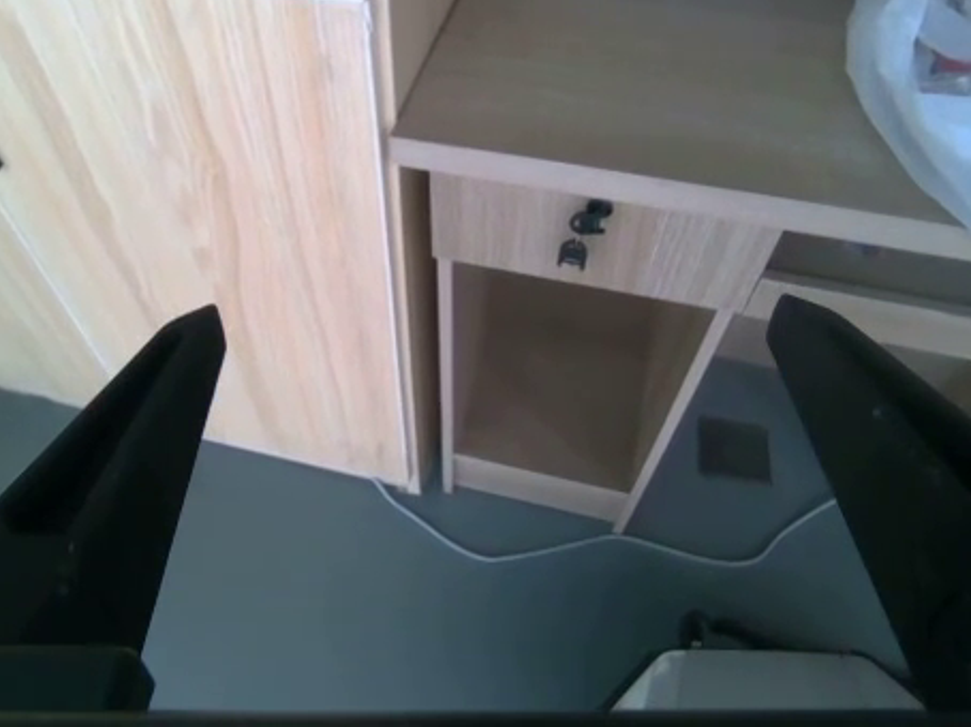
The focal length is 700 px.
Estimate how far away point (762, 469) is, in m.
1.162
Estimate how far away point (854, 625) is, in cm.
103.5
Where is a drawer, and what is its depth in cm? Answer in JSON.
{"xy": [668, 255], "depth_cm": 61.5}
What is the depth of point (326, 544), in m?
1.108
